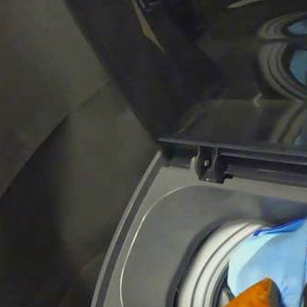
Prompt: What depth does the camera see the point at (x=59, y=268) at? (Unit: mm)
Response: About 786 millimetres.

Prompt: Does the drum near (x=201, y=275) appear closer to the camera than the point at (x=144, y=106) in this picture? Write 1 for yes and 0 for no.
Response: 0

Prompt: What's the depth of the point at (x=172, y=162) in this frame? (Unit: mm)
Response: 319 millimetres.

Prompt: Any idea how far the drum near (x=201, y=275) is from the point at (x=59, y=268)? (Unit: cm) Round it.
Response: I get 61 centimetres.

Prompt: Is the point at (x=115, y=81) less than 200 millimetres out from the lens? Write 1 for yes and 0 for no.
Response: 0

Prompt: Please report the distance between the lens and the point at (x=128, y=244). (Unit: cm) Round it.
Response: Estimated at 29 centimetres.

